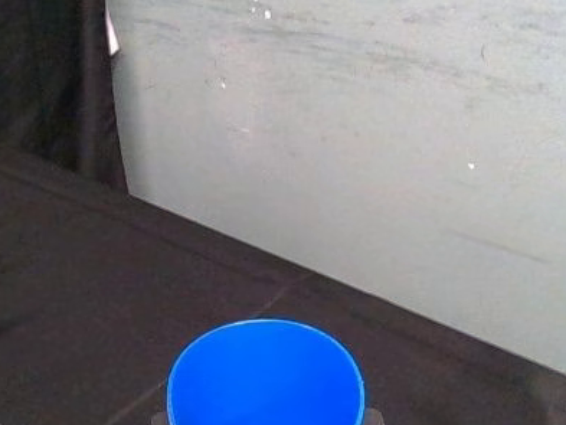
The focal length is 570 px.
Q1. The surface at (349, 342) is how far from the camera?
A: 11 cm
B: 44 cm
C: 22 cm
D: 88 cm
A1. B

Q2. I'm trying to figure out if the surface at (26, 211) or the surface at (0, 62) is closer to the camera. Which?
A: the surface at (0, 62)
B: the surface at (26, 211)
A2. B

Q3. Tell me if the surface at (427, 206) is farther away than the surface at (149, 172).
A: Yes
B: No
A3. B

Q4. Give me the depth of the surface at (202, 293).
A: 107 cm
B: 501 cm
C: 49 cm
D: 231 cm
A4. C

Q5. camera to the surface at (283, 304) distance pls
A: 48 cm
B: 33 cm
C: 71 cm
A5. A

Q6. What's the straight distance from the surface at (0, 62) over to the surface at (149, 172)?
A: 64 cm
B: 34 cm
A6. B

